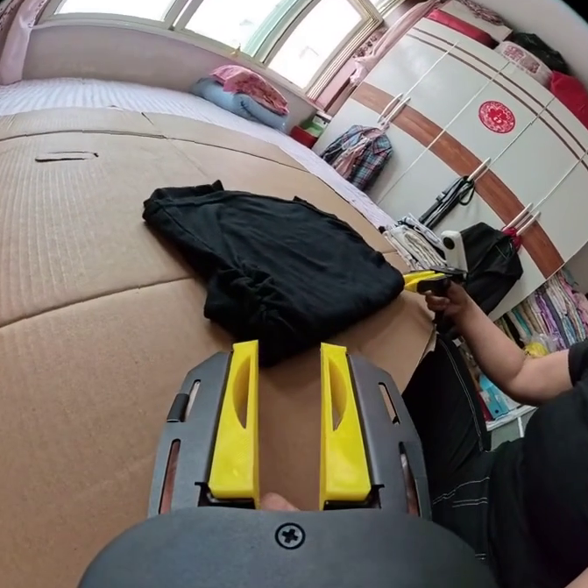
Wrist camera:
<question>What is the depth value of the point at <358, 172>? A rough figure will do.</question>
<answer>roughly 132 in</answer>
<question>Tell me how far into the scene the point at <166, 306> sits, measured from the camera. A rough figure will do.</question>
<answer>roughly 12 in</answer>
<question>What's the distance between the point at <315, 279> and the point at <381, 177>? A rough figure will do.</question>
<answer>roughly 143 in</answer>
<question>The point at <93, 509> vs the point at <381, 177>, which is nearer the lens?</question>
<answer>the point at <93, 509></answer>
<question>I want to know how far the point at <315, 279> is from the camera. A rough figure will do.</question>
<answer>roughly 21 in</answer>
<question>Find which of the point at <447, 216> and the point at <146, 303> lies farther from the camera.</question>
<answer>the point at <447, 216></answer>
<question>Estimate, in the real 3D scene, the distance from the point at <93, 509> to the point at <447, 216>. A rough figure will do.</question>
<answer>roughly 153 in</answer>
